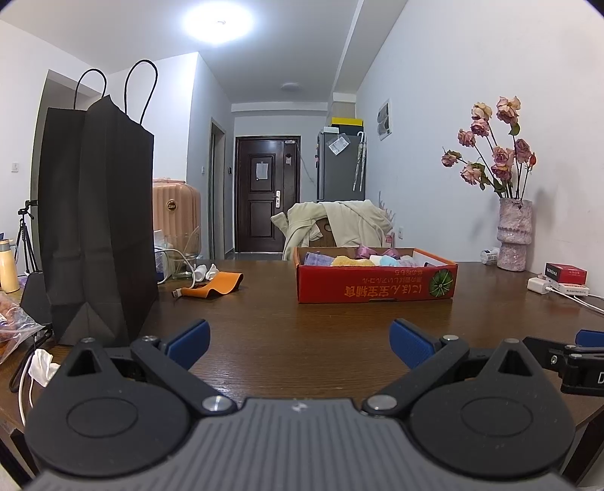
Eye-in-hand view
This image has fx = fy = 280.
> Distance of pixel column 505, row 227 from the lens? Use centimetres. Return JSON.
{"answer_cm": 73.9}
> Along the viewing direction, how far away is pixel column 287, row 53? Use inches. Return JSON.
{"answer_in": 105.7}
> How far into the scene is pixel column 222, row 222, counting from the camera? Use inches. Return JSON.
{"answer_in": 169.4}
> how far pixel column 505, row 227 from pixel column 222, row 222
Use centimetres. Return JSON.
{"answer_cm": 406.0}
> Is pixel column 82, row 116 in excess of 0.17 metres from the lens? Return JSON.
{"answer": true}
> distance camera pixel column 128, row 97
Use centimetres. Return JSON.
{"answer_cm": 249.0}
